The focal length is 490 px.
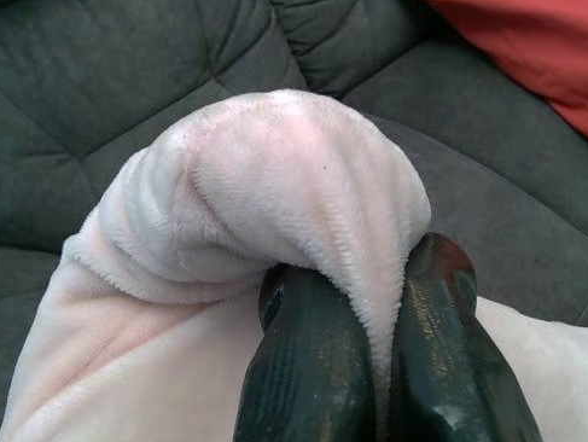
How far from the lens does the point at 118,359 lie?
4.28 inches

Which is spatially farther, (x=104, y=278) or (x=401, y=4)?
(x=401, y=4)

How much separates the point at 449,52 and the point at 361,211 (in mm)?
779

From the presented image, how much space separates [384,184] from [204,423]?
0.07 m

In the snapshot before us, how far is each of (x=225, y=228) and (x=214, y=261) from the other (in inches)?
0.51

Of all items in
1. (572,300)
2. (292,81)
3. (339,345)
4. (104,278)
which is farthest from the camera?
(292,81)

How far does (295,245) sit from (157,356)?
2.20 inches

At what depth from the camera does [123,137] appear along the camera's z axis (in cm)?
65.2

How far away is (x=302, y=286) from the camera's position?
71mm

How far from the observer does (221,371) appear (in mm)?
110

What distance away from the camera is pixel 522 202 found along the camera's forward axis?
530 millimetres

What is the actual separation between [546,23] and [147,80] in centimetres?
50.7

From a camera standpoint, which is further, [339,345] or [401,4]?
[401,4]

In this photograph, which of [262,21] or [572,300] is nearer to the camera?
[572,300]

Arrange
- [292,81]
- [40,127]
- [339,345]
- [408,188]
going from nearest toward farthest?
[339,345]
[408,188]
[40,127]
[292,81]

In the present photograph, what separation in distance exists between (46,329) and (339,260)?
8.5 cm

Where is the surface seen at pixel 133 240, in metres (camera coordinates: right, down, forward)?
(-0.032, 0.004, 0.100)

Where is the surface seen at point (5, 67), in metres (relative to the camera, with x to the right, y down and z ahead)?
(-0.336, -0.180, 0.588)

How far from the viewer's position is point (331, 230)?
6.8 centimetres

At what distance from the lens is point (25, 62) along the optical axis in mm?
596

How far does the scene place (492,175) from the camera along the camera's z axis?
563 mm

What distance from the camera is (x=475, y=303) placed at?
0.07 meters

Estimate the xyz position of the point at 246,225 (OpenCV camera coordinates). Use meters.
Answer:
(-0.007, 0.001, 0.074)
